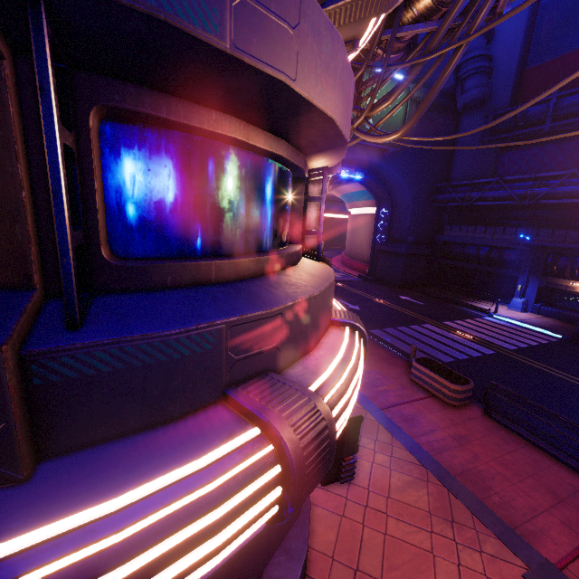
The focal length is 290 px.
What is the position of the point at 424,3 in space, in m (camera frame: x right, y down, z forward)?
(3.00, -6.35, 6.42)

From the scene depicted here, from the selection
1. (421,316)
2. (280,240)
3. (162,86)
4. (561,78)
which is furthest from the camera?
(561,78)

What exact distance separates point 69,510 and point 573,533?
950 cm

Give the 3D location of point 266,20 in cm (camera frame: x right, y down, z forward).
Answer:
(-15, -171, 184)

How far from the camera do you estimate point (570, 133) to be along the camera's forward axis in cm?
450

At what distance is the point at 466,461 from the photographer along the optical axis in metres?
7.89

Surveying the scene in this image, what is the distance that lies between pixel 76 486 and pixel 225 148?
2.61 metres

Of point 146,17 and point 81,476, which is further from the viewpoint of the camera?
point 81,476

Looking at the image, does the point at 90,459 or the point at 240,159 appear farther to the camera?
the point at 240,159

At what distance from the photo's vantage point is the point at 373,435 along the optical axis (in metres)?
8.66

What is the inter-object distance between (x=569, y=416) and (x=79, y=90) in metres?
15.5

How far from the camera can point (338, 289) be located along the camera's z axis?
28.2m

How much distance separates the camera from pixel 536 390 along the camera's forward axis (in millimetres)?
12148

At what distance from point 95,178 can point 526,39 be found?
40.2 metres

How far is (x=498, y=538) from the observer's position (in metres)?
5.95

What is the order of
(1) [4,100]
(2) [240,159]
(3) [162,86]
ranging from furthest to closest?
(2) [240,159], (3) [162,86], (1) [4,100]

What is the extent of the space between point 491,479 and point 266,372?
8.32 m

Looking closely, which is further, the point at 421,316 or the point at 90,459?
the point at 421,316

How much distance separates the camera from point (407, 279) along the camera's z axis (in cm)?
3122

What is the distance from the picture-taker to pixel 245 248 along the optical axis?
3066 millimetres

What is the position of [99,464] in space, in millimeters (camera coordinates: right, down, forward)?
(-1067, 981, 1622)

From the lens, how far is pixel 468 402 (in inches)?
410

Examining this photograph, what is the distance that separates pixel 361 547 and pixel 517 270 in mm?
27127
